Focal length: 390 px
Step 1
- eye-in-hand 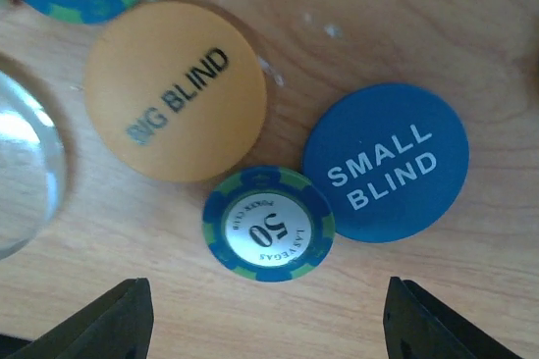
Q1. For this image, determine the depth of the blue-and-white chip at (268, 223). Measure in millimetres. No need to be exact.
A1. Approximately 115 mm

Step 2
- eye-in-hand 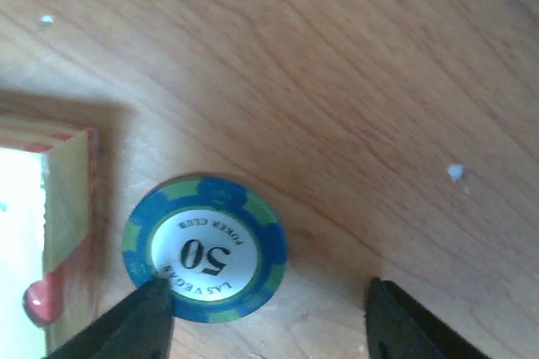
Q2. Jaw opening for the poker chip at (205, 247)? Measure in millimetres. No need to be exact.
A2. Approximately 39 mm

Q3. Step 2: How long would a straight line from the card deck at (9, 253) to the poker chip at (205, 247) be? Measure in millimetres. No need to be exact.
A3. Approximately 39 mm

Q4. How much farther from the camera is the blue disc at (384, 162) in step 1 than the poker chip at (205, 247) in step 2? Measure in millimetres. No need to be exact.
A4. 20 mm

